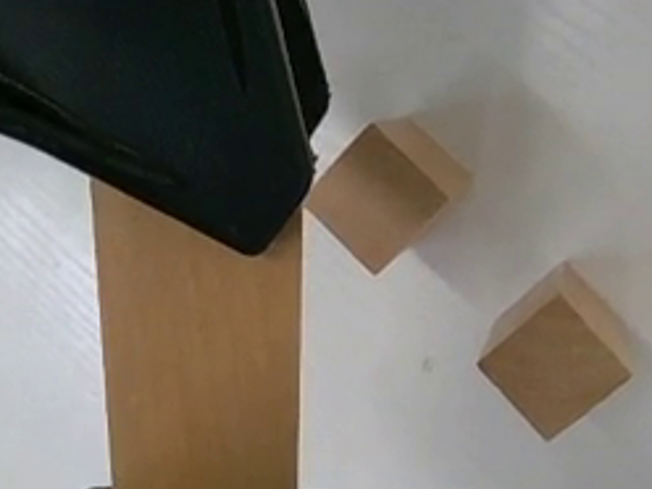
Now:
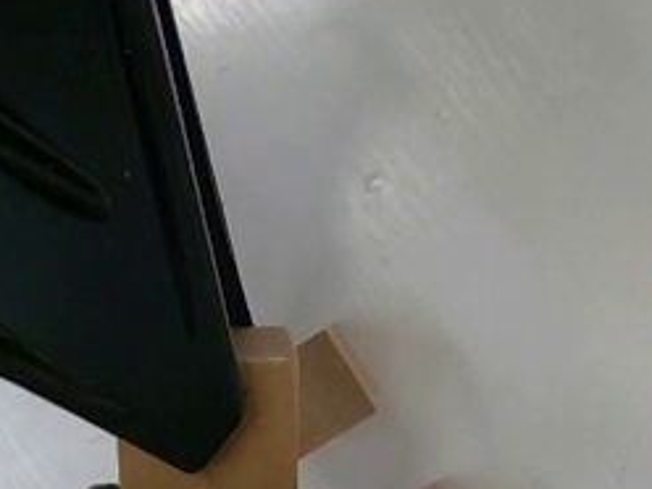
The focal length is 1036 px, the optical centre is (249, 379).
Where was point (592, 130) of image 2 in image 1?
out of view
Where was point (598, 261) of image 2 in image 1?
out of view
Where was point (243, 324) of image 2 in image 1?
moved
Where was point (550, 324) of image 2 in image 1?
out of view
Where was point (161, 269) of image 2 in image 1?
moved
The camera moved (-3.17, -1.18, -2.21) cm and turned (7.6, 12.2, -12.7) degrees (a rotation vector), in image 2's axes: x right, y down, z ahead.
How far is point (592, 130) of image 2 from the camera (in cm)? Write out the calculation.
In image 1: out of view, so can't triangulate
Estimated depth ≈ 28.8 cm
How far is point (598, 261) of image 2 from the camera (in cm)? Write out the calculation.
In image 1: out of view, so can't triangulate
Estimated depth ≈ 29.1 cm
